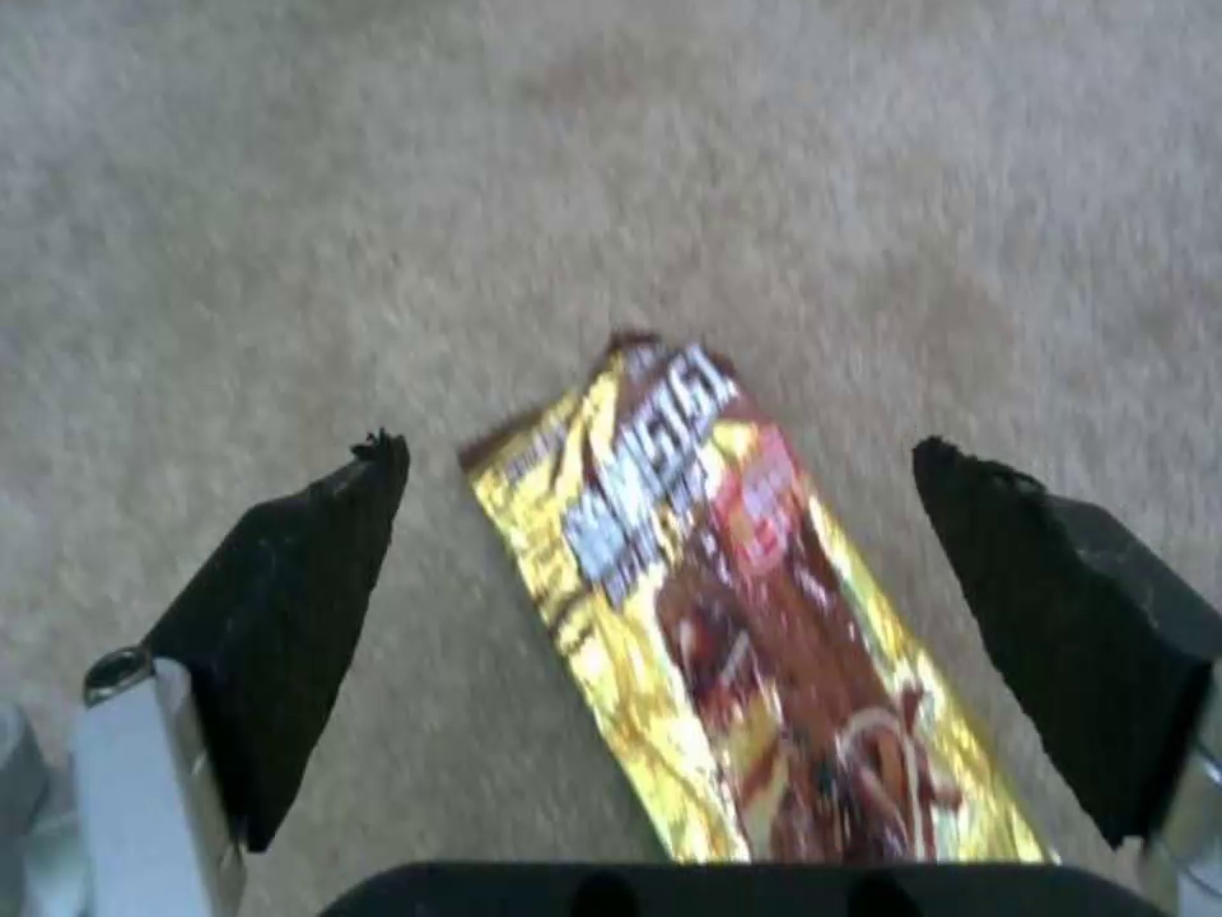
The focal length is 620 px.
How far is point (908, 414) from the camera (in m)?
0.177
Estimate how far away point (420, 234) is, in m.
0.206
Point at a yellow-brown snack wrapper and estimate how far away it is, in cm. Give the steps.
Location: (738, 613)
Edge pixels: (610, 748), (871, 574)
Size in the image = sqrt((871 - 610)^2 + (748 - 574)^2) = 314 px
True size ≈ 6.9 cm
Distance = focal length * true size / size in the image = 620 * 6.9 / 314 = 13.6 cm
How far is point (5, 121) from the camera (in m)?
0.229
